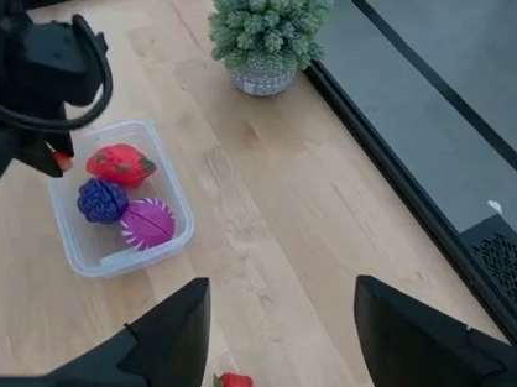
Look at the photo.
### Edge to edge, how wide is the magenta ball?
52 mm

### For this image, determine the depth of the magenta ball.
393 mm

